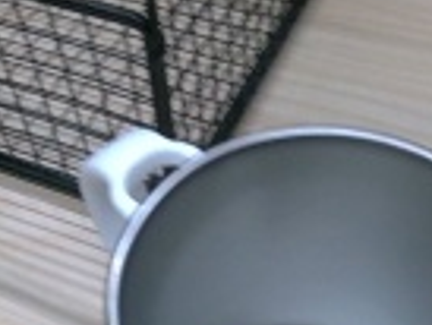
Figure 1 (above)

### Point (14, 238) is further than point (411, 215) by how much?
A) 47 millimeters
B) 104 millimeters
B)

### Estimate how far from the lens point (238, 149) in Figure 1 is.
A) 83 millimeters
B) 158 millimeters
B)

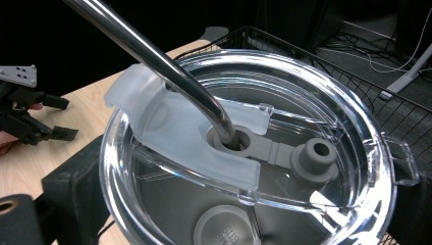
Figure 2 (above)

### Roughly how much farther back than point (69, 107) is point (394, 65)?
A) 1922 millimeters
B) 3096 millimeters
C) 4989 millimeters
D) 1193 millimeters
D)

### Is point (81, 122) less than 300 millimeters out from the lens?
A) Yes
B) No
B)

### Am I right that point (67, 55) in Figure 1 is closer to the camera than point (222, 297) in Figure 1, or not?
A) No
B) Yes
A)

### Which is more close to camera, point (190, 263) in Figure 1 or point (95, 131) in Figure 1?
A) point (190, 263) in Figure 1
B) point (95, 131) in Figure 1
A)

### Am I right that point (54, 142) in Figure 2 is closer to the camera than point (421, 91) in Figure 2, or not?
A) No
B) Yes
B)

